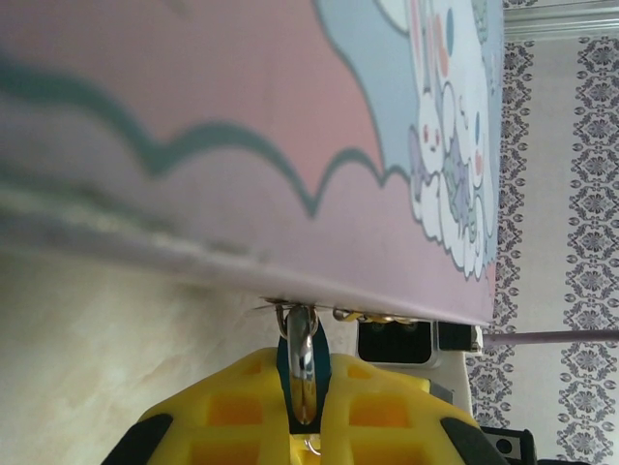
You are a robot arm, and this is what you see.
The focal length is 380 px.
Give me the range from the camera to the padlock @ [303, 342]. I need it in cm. The camera is 7.3 centimetres from the padlock @ [303, 342].
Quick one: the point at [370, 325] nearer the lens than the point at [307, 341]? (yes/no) No.
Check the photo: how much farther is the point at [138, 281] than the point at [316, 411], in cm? By about 5.0 centimetres.
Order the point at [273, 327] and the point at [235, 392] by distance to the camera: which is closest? the point at [235, 392]
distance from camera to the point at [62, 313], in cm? Roughly 9.5 centimetres from the viewpoint.
